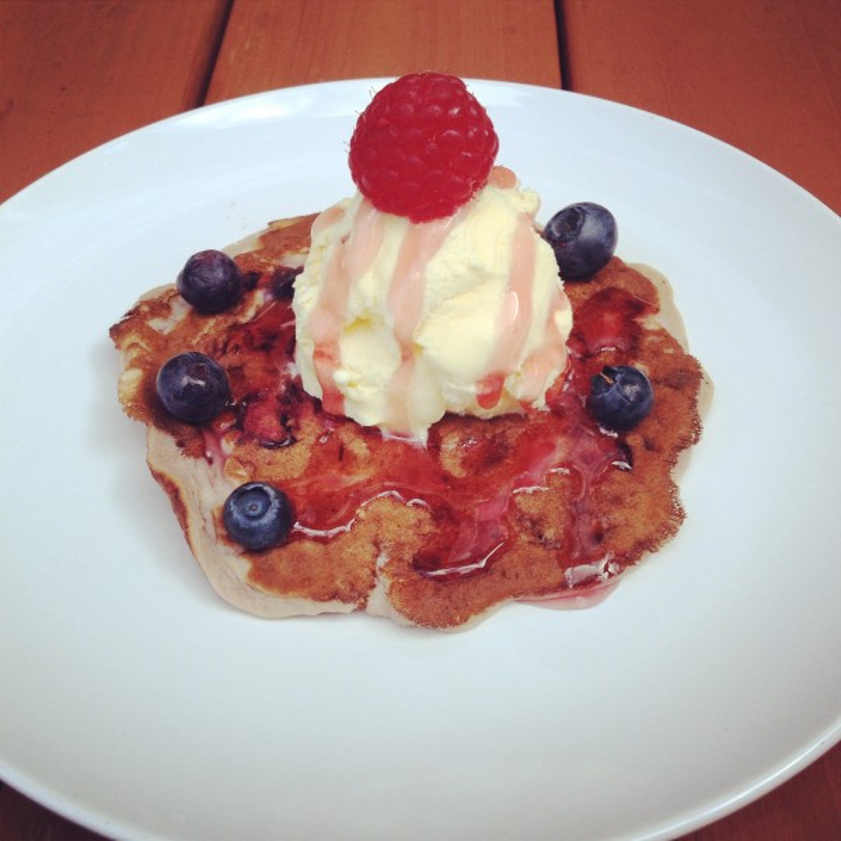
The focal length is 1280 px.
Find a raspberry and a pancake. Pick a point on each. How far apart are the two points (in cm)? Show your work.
Raspberry: at (422, 147), depth ≈ 21.9 cm
Pancake: at (409, 489), depth ≈ 23.5 cm
Difference in the image plane ≈ 5.9 cm
Depth difference = 23.5 - 21.9 = 1.6 cm
Total distance = sqrt(difference in the image plane^2 + depth difference^2) = sqrt(5.9^2 + 1.6^2) = 6.1 cm
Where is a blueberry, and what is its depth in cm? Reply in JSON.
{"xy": [582, 238], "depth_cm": 26.3}
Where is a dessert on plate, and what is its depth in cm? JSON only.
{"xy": [418, 388], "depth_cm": 23.5}
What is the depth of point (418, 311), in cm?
22.8
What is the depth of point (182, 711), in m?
0.210
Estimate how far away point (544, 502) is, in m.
0.232
